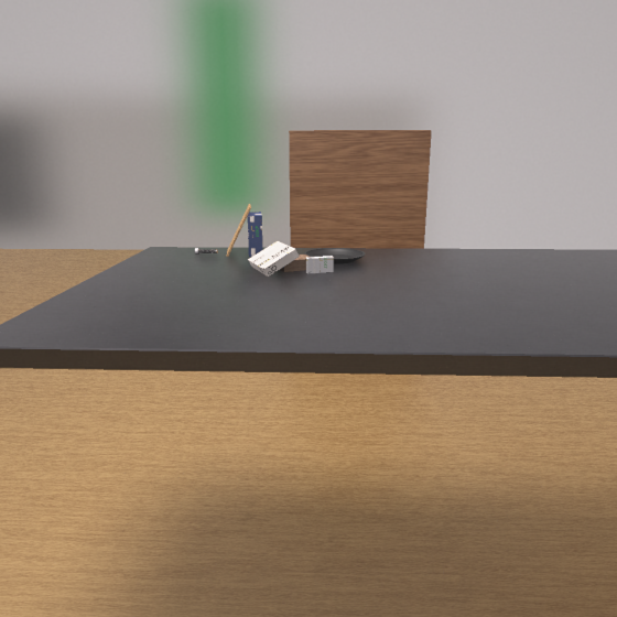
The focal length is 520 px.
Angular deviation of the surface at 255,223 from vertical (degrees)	0 degrees
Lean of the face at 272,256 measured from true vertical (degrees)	63 degrees
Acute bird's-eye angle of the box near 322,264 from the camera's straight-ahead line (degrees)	72 degrees
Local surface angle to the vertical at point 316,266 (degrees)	0 degrees
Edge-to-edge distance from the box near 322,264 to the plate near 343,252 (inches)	2 in
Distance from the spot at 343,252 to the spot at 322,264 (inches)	8 in
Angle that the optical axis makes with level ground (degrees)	17 degrees
